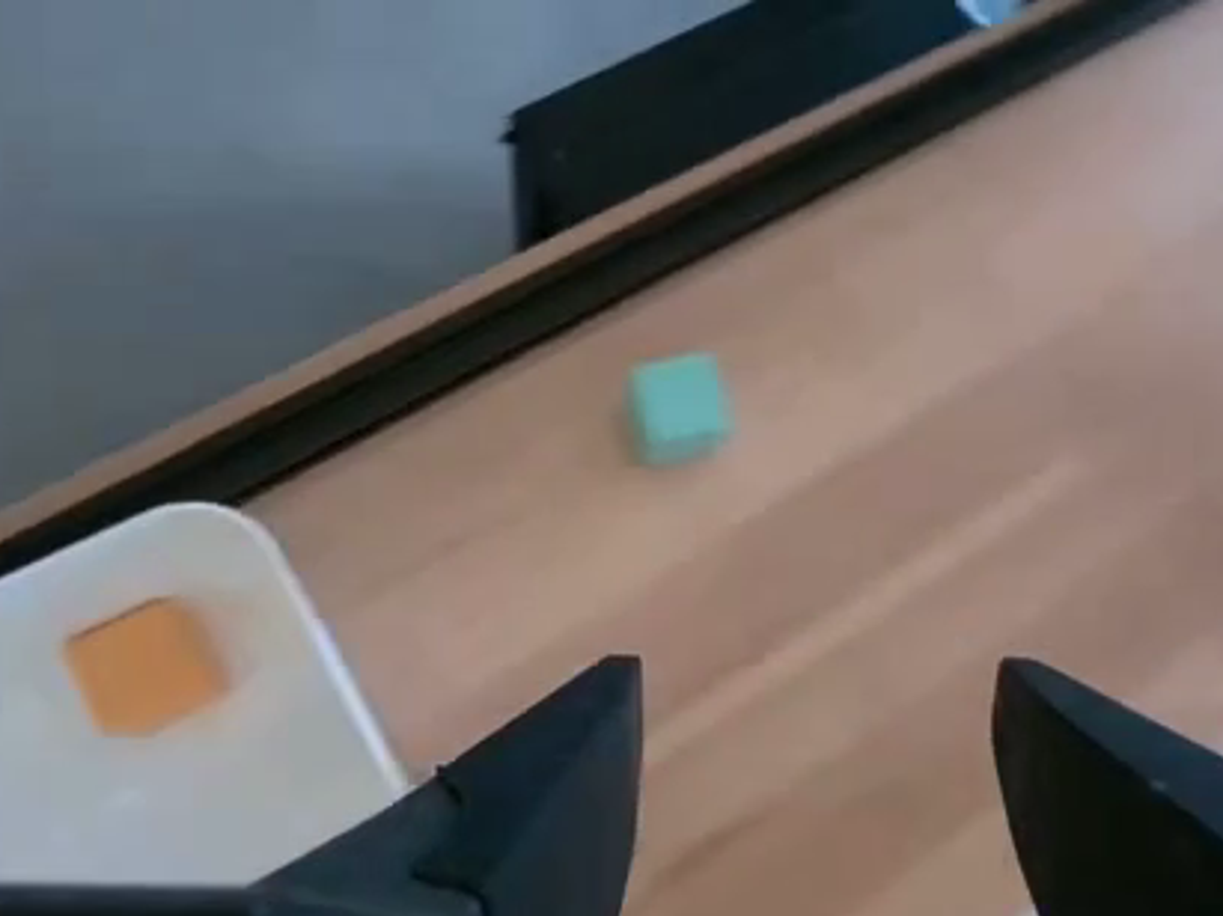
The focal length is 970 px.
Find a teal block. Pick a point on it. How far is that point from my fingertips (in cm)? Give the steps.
Where the fingertips would meet: pixel (815, 716), depth ≈ 11.0 cm
Teal block: pixel (679, 397), depth ≈ 34.9 cm
Forward = object depth - fingertip depth = 34.9 - 11.0 = 23.9 cm
Right of the fingertips ≈ -2.7 cm
Down from the fingertips ≈ -7.4 cm
Total distance = √(forward² + right² + down²) = √(23.9² + (-2.7)² + (-7.4)²) = 25.2 cm
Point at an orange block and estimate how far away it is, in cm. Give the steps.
Location: (144, 658)
Edge pixels: (122, 618), (174, 722)
Size in pixels = √((174 - 122)² + (722 - 618)²) = 116 px
Actual size ≈ 3.7 cm
Distance = focal length × actual size / size in pixels = 970 × 3.7 / 116 = 30.9 cm
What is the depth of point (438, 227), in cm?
125.7
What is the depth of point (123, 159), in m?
1.20
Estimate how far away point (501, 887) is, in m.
0.06
